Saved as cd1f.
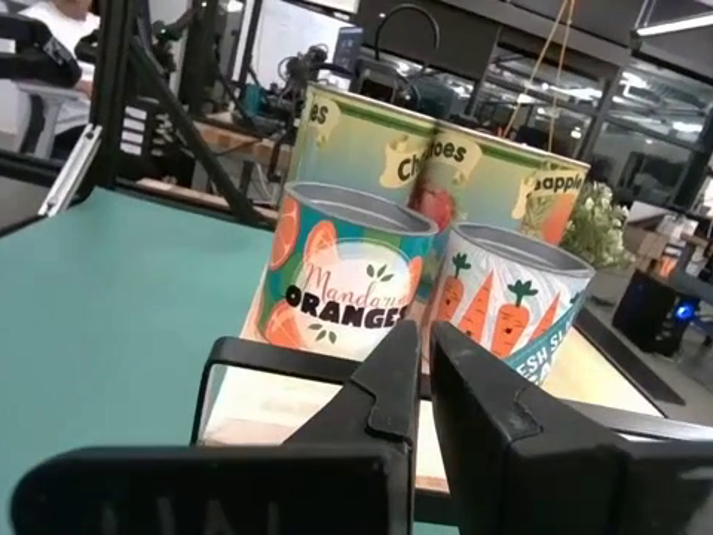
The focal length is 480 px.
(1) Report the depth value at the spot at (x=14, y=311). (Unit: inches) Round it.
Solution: ~14 inches
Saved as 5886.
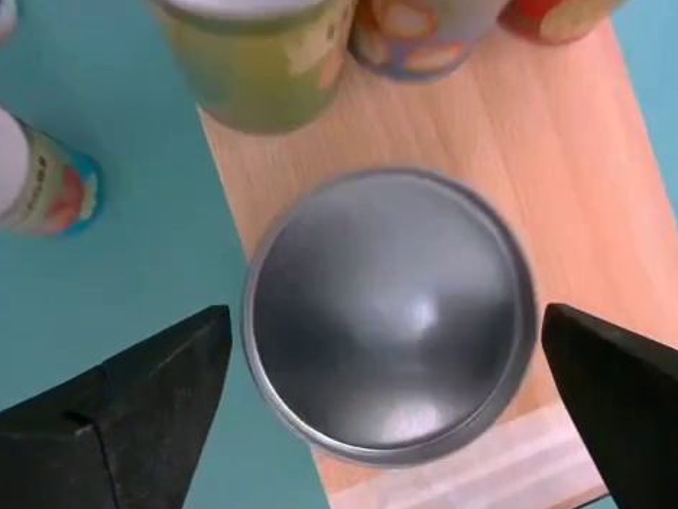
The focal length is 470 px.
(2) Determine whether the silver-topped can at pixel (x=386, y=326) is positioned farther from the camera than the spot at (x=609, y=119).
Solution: No
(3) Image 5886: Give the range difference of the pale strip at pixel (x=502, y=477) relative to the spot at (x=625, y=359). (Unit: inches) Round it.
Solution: ~5 inches
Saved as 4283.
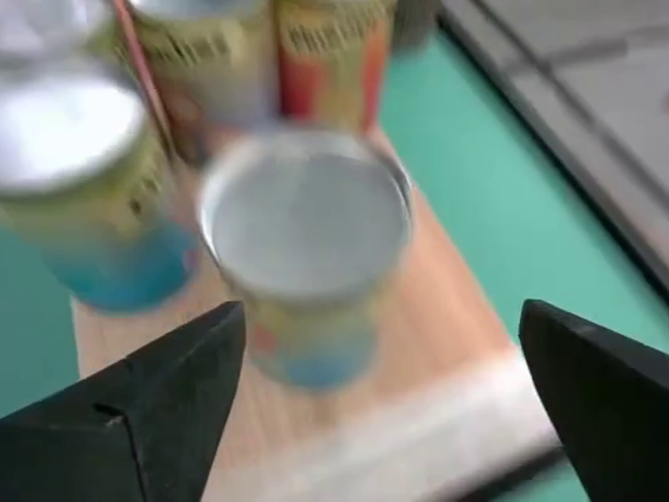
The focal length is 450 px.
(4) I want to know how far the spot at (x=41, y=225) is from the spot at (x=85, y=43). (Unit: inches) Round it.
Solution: ~3 inches
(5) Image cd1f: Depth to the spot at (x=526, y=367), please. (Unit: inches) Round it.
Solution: ~8 inches
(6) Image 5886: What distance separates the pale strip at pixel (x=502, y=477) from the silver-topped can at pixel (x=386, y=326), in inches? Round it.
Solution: ~5 inches
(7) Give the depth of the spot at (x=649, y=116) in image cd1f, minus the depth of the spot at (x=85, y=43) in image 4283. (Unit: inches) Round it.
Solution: 163 inches
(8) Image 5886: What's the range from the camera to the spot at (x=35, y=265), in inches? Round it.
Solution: ~13 inches
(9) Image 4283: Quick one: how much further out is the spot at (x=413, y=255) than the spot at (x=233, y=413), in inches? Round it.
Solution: ~2 inches
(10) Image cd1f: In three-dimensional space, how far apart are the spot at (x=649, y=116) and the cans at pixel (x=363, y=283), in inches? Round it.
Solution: ~203 inches
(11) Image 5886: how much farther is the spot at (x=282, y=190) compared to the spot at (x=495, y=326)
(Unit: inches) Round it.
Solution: ~3 inches
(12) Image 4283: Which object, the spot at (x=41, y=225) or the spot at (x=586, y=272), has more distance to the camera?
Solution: The spot at (x=586, y=272)
